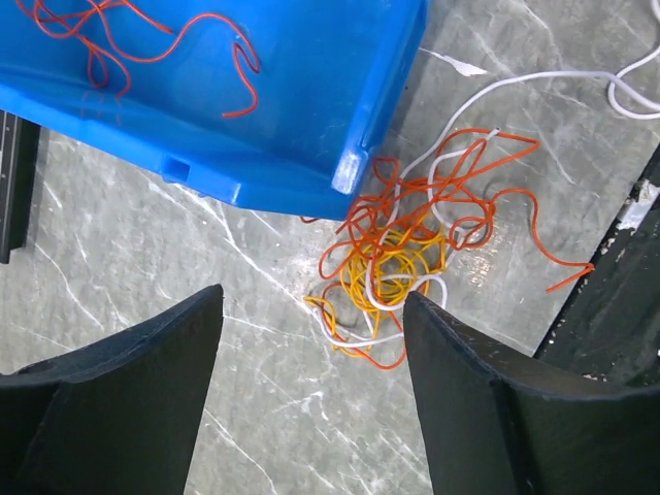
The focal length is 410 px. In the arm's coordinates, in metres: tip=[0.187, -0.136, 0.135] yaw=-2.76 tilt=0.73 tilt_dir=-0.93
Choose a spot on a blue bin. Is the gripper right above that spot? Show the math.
Blue bin: at (335, 57)
Going straight down, the gripper lands at: (363, 244)
Gap right in the image ≈ -0.020 m
Gap up in the image ≈ 0.118 m
Image right, in the arm's axes = (cos(yaw), sin(yaw)) = (cos(-2.76), sin(-2.76)) = (-0.928, -0.372)
Image up, in the arm's axes = (-sin(yaw), cos(yaw)) = (0.372, -0.928)
Move = gap right · image right + gap up · image up = -0.020 · (-0.928, -0.372) + 0.118 · (0.372, -0.928) = (0.062, -0.102) m
New position = tip + move = (0.187, -0.136) + (0.062, -0.102) = (0.249, -0.238) m
Length of the move = √(0.062² + (-0.102)²) = 0.119 m
Lined up (within 0.02 m)? 0.119 ≥ 0.02, so no
